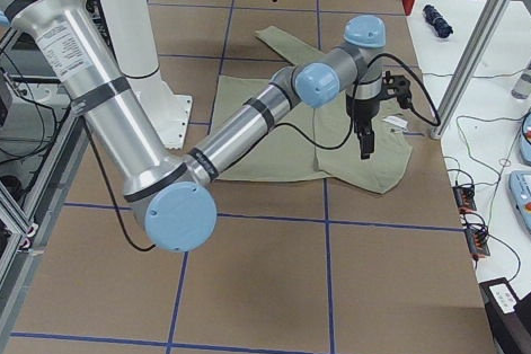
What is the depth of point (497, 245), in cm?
130.8
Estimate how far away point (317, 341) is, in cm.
102.8
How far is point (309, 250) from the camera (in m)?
1.180
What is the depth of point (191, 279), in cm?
112.5
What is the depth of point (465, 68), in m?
1.214
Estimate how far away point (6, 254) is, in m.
2.005
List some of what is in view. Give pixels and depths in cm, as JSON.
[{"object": "dark blue folded umbrella", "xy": [441, 24], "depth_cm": 199.5}]
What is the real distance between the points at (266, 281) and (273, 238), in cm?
14.1
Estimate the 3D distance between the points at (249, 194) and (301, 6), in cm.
117.7
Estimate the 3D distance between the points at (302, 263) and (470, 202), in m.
0.649
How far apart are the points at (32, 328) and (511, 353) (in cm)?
123.3
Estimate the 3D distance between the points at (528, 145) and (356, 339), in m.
1.070
